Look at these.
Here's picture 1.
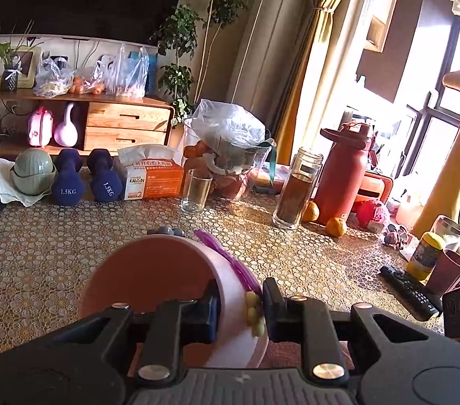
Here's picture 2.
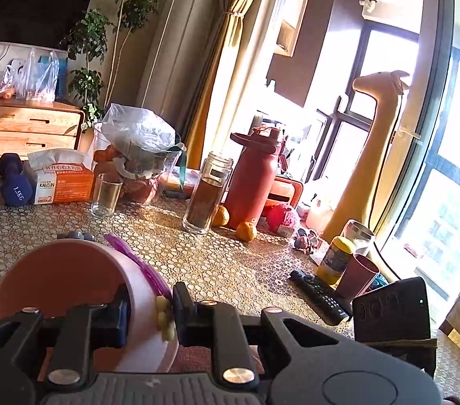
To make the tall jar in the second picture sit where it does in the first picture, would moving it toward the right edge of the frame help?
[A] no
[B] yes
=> B
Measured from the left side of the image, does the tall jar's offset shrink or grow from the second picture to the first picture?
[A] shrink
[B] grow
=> B
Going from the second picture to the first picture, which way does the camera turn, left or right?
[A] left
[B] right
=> A
